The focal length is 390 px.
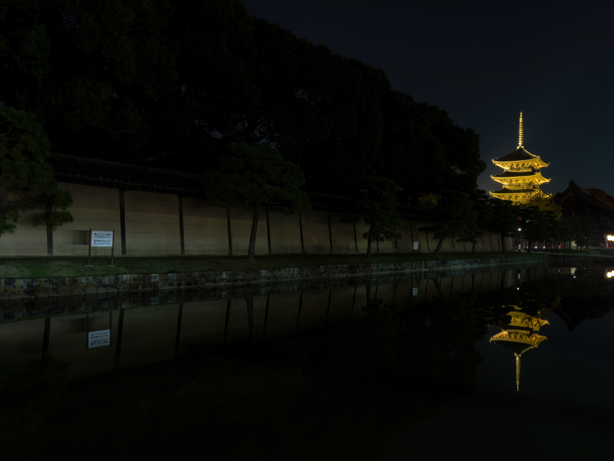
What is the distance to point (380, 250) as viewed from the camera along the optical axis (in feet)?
101

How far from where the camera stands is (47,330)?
26.5 feet

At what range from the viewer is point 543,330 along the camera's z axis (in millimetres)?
8589

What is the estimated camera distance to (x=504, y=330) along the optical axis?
28.0 feet

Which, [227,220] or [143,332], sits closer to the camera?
[143,332]

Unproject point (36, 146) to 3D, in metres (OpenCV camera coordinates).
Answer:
(-8.97, -2.79, 13.03)

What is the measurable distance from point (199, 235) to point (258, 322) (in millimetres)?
12618

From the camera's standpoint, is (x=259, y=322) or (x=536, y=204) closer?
(x=259, y=322)

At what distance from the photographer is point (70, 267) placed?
45.7ft

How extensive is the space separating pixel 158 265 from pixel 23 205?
495 centimetres

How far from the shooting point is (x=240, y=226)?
73.7 feet

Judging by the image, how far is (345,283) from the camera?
1843 cm

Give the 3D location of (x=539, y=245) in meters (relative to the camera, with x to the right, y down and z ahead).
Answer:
(39.96, 2.58, 66.61)

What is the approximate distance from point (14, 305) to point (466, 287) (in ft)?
54.1

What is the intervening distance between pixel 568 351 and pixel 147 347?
24.6 ft

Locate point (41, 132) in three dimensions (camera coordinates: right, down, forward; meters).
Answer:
(-9.13, -3.36, 13.51)

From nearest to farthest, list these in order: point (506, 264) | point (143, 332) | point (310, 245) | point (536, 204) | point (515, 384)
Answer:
point (515, 384)
point (143, 332)
point (310, 245)
point (506, 264)
point (536, 204)

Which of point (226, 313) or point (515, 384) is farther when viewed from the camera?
point (226, 313)

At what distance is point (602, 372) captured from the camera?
18.8 feet

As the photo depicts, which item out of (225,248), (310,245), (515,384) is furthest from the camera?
(310,245)

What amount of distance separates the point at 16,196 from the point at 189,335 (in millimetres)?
12433

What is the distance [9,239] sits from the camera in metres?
15.3

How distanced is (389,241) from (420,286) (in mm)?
15079
